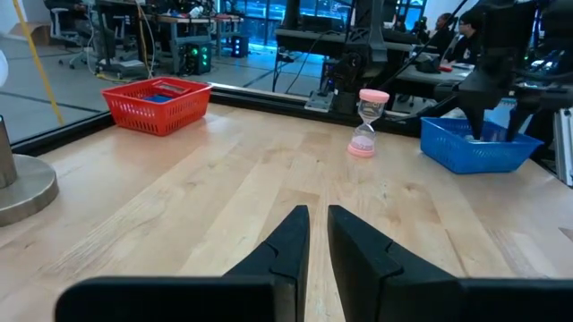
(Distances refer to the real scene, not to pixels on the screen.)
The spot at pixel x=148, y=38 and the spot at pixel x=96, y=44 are 0.61m apart.
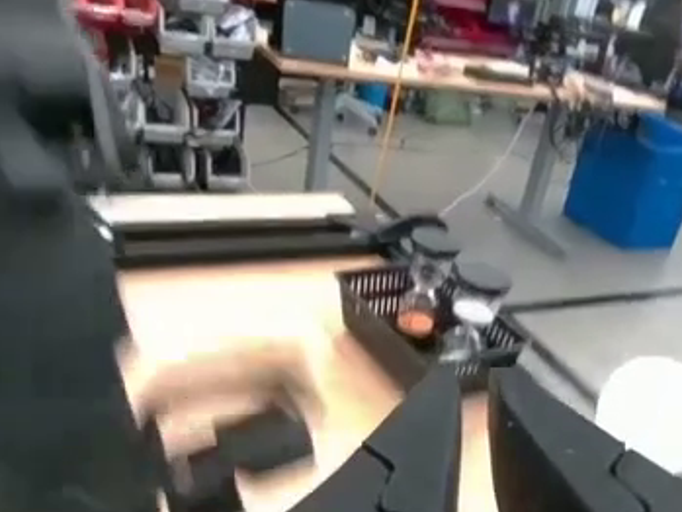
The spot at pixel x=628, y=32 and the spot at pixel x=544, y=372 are 3.57m apart.
